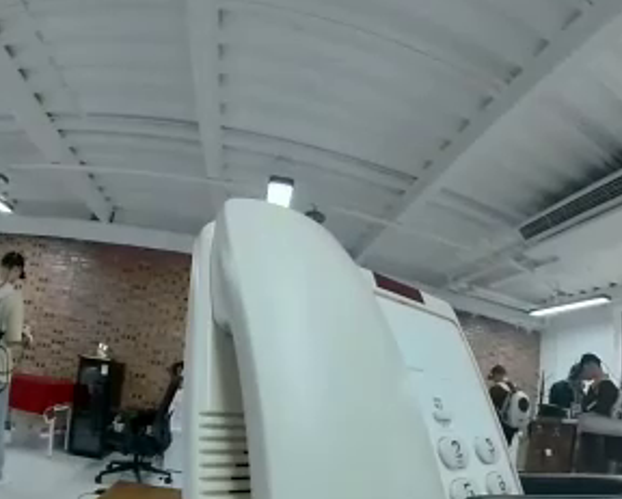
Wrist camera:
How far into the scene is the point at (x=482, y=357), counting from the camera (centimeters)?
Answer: 394
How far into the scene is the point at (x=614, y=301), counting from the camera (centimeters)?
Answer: 322
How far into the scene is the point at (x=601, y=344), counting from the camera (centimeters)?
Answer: 326
